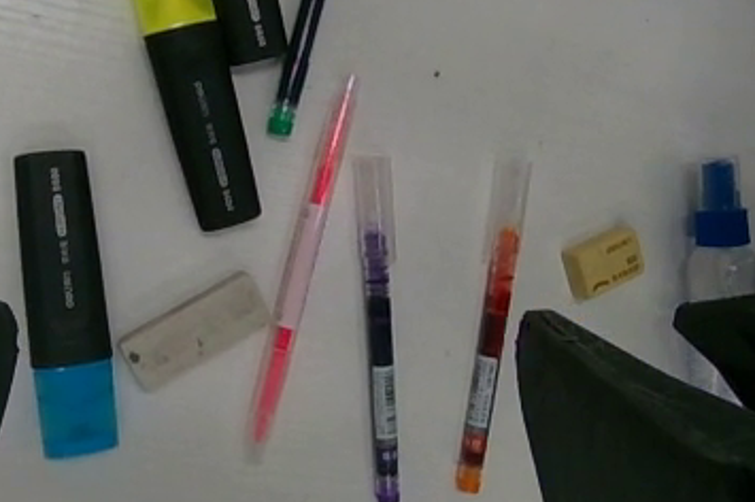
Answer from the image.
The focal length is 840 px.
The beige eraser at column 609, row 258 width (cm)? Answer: 2.3cm
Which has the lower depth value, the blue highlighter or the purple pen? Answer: The blue highlighter
